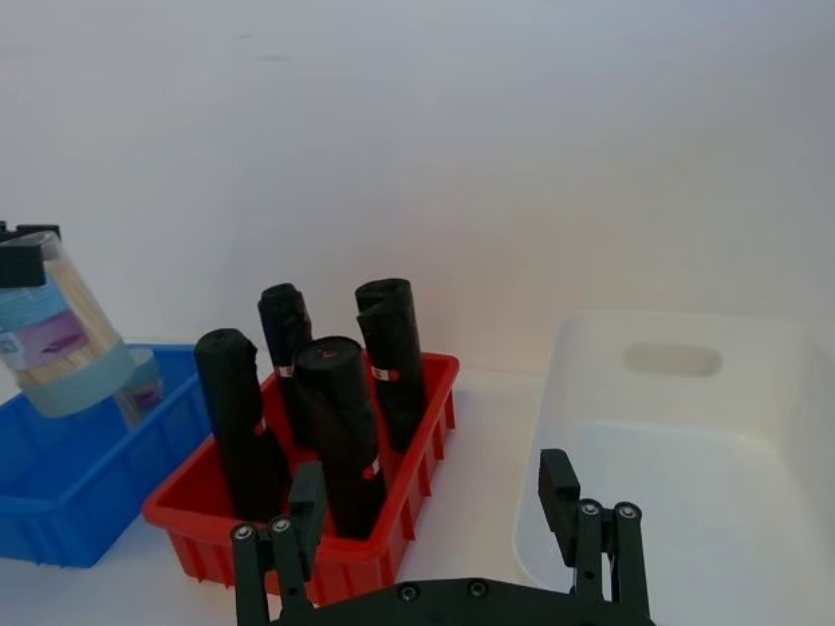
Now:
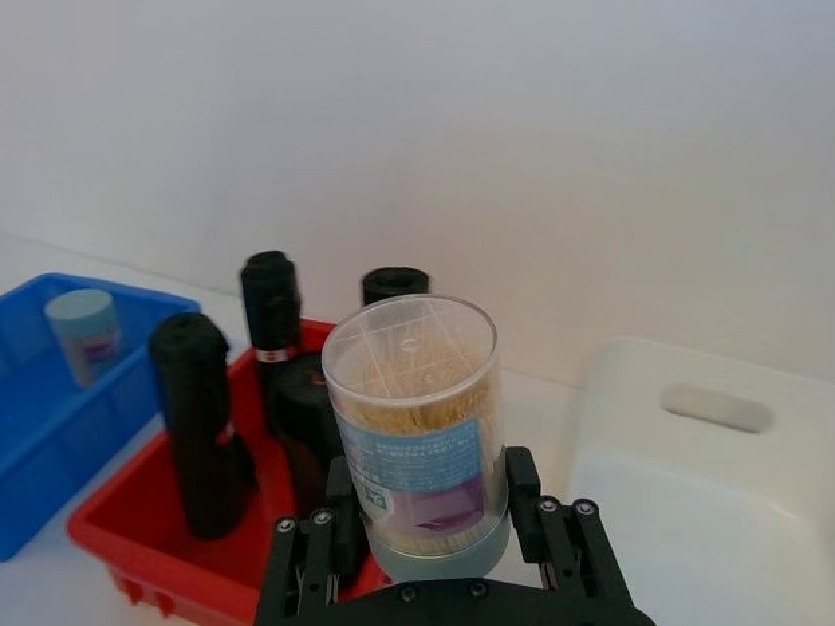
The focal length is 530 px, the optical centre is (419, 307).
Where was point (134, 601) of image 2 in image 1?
[200, 580]
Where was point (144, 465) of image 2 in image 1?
[197, 464]
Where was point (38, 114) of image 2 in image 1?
[77, 219]
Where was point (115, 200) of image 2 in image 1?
[145, 281]
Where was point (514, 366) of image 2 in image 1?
[505, 367]
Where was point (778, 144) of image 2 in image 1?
[671, 137]
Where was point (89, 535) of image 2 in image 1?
[161, 516]
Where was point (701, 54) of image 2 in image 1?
[595, 80]
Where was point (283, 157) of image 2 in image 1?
[283, 219]
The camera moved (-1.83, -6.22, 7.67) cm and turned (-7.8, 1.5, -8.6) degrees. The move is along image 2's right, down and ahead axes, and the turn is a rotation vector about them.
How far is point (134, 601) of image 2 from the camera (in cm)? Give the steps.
Match in image 1: (200, 580)
Lens distortion: small
Corrected for the turn = (200, 580) rotated by (7.8, -1.5, 8.6) degrees = (164, 463)
Disparity in y = 463 - 601 = -138 px
Pixels from centre = 463 - 307 = 156 px
Depth = (focal length * move down - pixels from centre * move ahead) / disparity = (530 * (-6.22) - 156 * 7.67) / (-138) = (-3296.6 - 1196.52) / (-138) = -4493.12 / (-138) = 32.6 cm
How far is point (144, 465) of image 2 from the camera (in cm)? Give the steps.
Match in image 1: (197, 464)
Lens distortion: small
Corrected for the turn = (197, 464) rotated by (7.8, -1.5, 8.6) degrees = (171, 355)
Disparity in y = 355 - 465 = -110 px
Pixels from centre = 355 - 307 = 48 px
Depth = (focal length * move down - pixels from centre * move ahead) / disparity = (530 * (-6.22) - 48 * 7.67) / (-110) = (-3296.6 - 368.16) / (-110) = -3664.76 / (-110) = 33.3 cm
